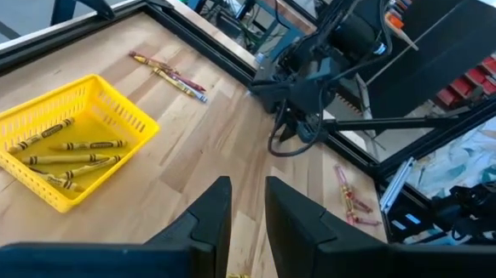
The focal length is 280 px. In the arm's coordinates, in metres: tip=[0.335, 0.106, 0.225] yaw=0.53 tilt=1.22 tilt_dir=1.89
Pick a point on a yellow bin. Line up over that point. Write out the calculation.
Yellow bin: pixel (62, 144)
Spot straight below the gripper: below the picture
Gap right in the picture ≈ -0.108 m
Gap up in the picture ≈ 0.165 m
Picture right, in the arm's axes = (cos(yaw), sin(yaw)) = (cos(0.53), sin(0.53)) = (0.863, 0.506)
Picture up, in the arm's axes = (-sin(yaw), cos(yaw)) = (-0.506, 0.863)
Move = gap right × picture right + gap up × picture up = -0.108 × (0.863, 0.506) + 0.165 × (-0.506, 0.863) = (-0.177, 0.088) m
Target = tip + move = (0.335, 0.106) + (-0.177, 0.088) = (0.158, 0.194) m
Distance to move = √((-0.177)² + 0.088²) = 0.198 m
Lined up before moving (within 0.02 m)? 0.198 ≥ 0.02, so no
